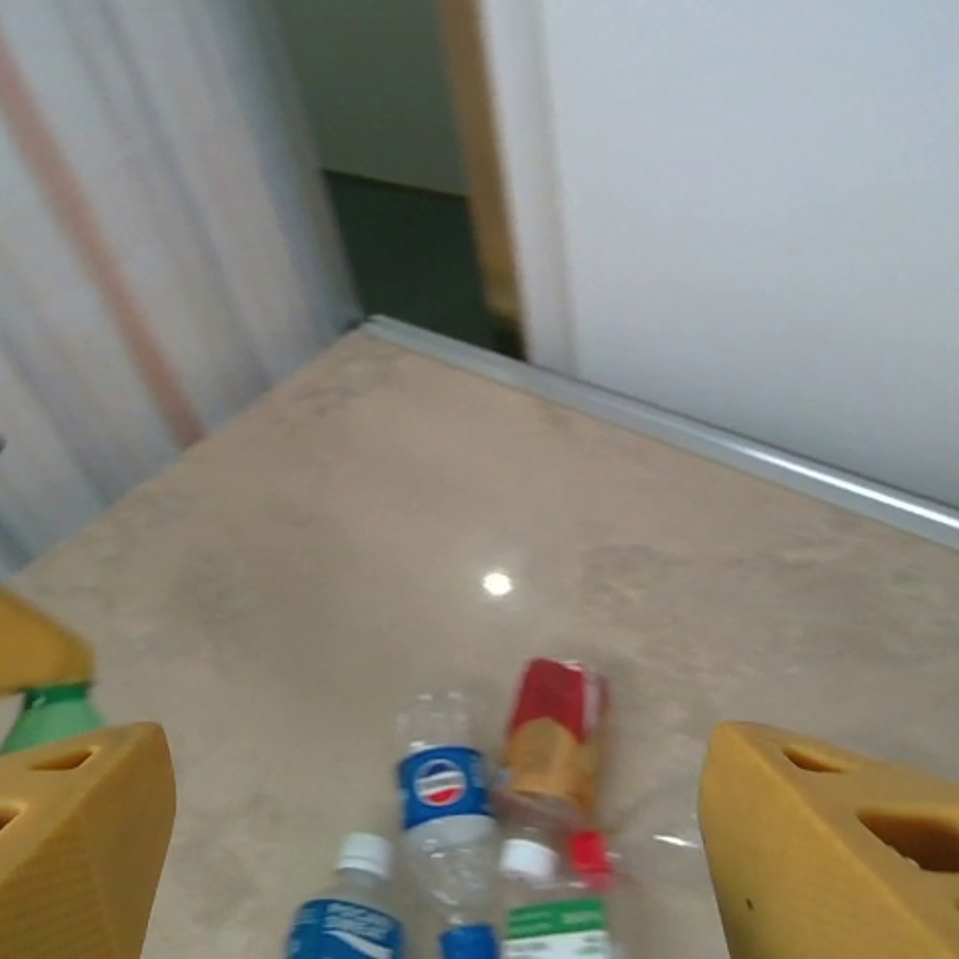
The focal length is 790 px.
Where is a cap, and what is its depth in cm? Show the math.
Pixel: (526, 860)
Edges: (500, 860), (556, 860)
Size in the image = 556 - 500 = 56 px
True size ≈ 3.1 cm
Distance from the camera = focal length × true size / size in the image = 790 × 3.1 / 56 = 43.7 cm
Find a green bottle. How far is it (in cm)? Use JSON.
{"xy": [56, 714], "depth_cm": 32.5}
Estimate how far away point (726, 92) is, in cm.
59.6
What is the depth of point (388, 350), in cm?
92.9
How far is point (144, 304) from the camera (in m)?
0.841
